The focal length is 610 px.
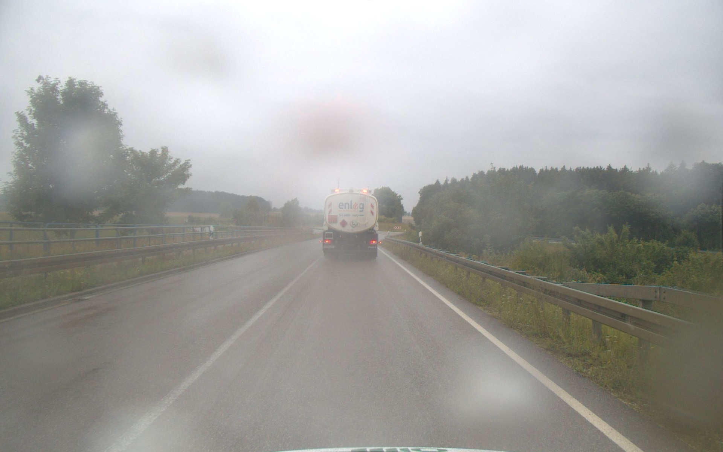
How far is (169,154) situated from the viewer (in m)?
38.2

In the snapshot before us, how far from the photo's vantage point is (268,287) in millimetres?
14871

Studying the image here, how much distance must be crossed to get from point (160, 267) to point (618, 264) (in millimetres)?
15664

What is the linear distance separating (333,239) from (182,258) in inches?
290

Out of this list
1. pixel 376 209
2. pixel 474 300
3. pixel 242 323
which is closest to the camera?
pixel 242 323

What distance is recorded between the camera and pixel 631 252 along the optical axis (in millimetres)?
22538

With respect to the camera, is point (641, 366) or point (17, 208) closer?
point (641, 366)

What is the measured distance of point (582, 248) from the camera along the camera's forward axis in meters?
22.4

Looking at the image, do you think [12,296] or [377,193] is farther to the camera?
[377,193]

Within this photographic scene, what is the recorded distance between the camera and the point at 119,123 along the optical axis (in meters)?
28.1

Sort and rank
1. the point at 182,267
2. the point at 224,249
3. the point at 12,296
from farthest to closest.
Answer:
the point at 224,249, the point at 182,267, the point at 12,296

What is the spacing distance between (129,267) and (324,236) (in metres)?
10.9

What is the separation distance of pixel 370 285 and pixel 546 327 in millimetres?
17545

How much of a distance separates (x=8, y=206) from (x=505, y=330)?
83.9ft

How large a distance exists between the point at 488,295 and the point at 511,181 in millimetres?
20871

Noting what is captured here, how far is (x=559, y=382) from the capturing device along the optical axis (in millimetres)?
6011

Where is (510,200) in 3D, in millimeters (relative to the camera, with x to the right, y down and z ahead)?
(7596, -1105, 32425)

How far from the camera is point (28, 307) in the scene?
34.0 feet

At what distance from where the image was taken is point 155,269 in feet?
57.9

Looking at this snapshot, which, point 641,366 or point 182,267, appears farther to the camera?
point 182,267

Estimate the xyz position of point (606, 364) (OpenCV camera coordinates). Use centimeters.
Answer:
(270, 154, 689)

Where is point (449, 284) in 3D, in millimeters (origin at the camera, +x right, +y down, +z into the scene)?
(2146, 1561, 15989)

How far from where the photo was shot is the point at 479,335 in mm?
8580
